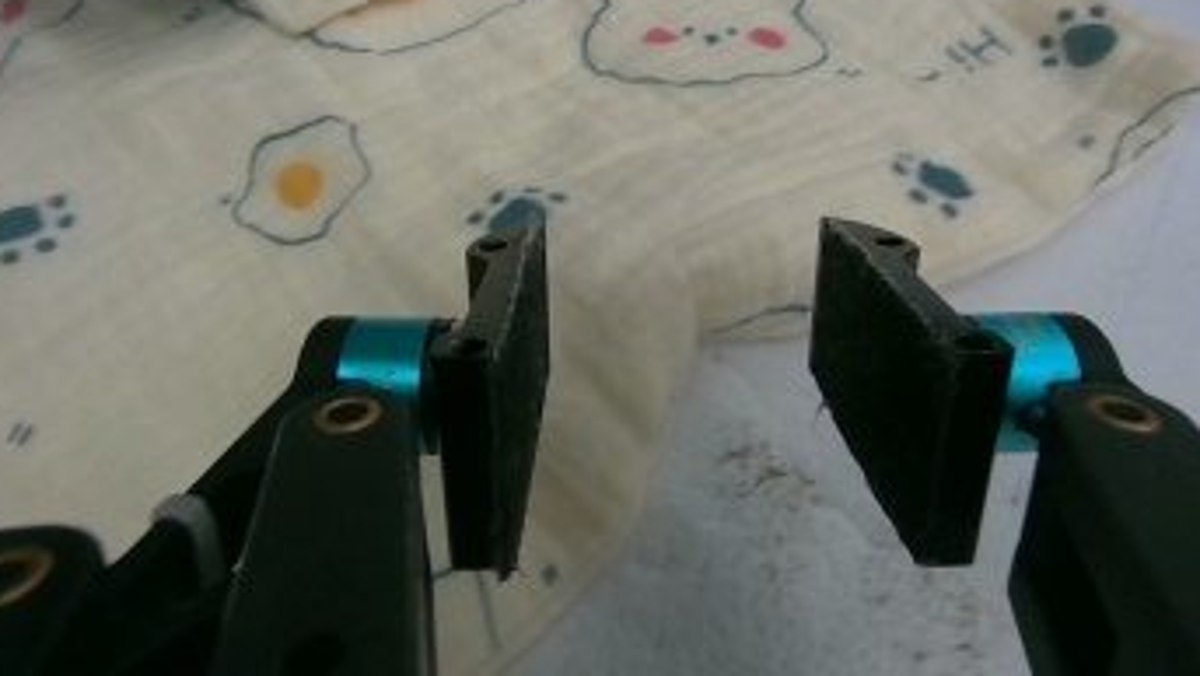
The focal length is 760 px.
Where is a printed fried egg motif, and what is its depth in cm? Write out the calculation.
Location: (309, 162)
Edges: (258, 233), (342, 121)
Apparent size = sqrt((342 - 258)^2 + (233 - 121)^2) = 140 px
True size: about 3.0 cm
Depth = focal length * true size / apparent size = 760 * 3.0 / 140 = 16.3 cm
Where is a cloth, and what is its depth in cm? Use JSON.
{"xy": [746, 50], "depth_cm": 17.5}
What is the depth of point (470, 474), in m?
0.073
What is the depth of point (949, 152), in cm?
16.1
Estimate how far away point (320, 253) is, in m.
0.141
